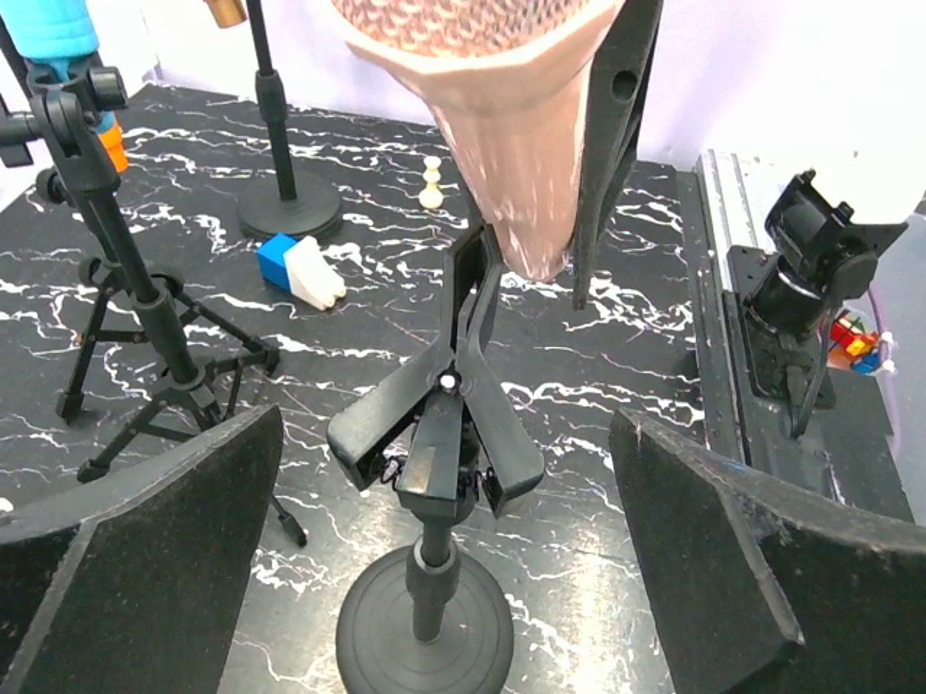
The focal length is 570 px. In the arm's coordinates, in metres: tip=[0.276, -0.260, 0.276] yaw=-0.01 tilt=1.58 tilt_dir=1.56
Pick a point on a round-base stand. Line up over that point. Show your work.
Round-base stand: pixel (381, 657)
Going straight down, the gripper lands at: (445, 420)
Error right in the picture ≈ -0.025 m
Error up in the picture ≈ -0.003 m
Picture right, in the arm's axes = (cos(yaw), sin(yaw)) = (cos(-0.01), sin(-0.01)) = (1.000, -0.010)
Picture up, in the arm's axes = (-sin(yaw), cos(yaw)) = (0.010, 1.000)
Move = error right × picture right + error up × picture up = -0.025 × (1.000, -0.010) + (-0.003) × (0.010, 1.000) = (-0.025, -0.003) m
Goal = tip + move = (0.276, -0.260) + (-0.025, -0.003) = (0.251, -0.263) m
Length of the move = √((-0.025)² + (-0.003)²) = 0.025 m
Already lined up (within 0.02 m)? 0.025 ≥ 0.02, so no
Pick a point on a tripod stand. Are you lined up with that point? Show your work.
Tripod stand: pixel (84, 181)
Going straight down, the gripper lands at: (445, 420)
Error right in the picture ≈ -0.150 m
Error up in the picture ≈ 0.120 m
Picture right, in the arm's axes = (cos(yaw), sin(yaw)) = (cos(-0.01), sin(-0.01)) = (1.000, -0.010)
Picture up, in the arm's axes = (-sin(yaw), cos(yaw)) = (0.010, 1.000)
Move = error right × picture right + error up × picture up = -0.150 × (1.000, -0.010) + 0.120 × (0.010, 1.000) = (-0.149, 0.121) m
Goal = tip + move = (0.276, -0.260) + (-0.149, 0.121) = (0.127, -0.139) m
Length of the move = √((-0.149)² + 0.121²) = 0.192 m
Lined up (within 0.02 m)? 0.192 ≥ 0.02, so no
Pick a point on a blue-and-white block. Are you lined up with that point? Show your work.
Blue-and-white block: pixel (294, 266)
Going straight down, the gripper lands at: (445, 420)
Error right in the picture ≈ -0.125 m
Error up in the picture ≈ 0.294 m
Picture right, in the arm's axes = (cos(yaw), sin(yaw)) = (cos(-0.01), sin(-0.01)) = (1.000, -0.010)
Picture up, in the arm's axes = (-sin(yaw), cos(yaw)) = (0.010, 1.000)
Move = error right × picture right + error up × picture up = -0.125 × (1.000, -0.010) + 0.294 × (0.010, 1.000) = (-0.122, 0.295) m
Goal = tip + move = (0.276, -0.260) + (-0.122, 0.295) = (0.154, 0.035) m
Length of the move = √((-0.122)² + 0.295²) = 0.319 m
Lined up (within 0.02 m)? 0.319 ≥ 0.02, so no
